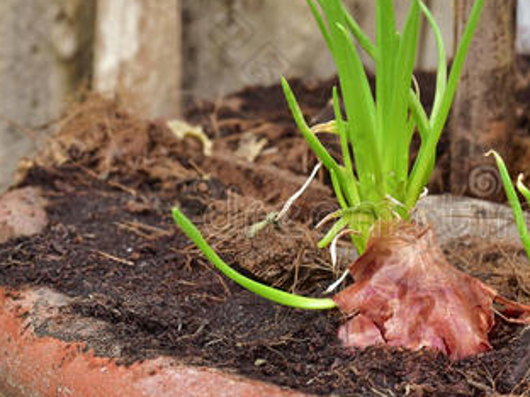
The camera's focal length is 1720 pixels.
Question: Not the length, the width: how wide is the onion skin near [413, 297] in centimeters? No need to be exact. Answer in JSON.
Answer: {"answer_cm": 5}

Question: What is the longest measurement of the green leaf near [245, 279] in centimeters? No need to be exact. Answer in JSON.
Answer: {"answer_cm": 6}

Question: How far is the onion skin near [413, 297] from me, looking through this camera in centimeters? No need to be exact. Answer in JSON.
Answer: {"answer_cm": 57}

